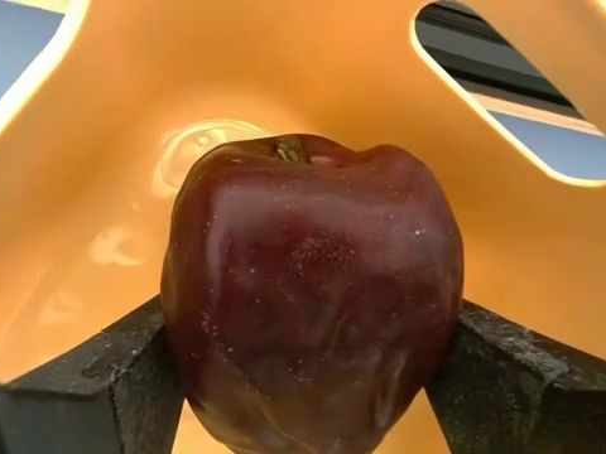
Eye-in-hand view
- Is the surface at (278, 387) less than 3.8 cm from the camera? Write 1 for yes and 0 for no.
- 0
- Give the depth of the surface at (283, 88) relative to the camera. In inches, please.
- It's 3.9 in away.
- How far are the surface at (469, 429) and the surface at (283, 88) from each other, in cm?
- Around 8.2 cm, point to point.
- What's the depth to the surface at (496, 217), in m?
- It's about 0.098 m away.
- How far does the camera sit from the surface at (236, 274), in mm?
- 68 mm.
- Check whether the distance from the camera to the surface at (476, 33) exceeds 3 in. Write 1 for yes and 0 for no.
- 1
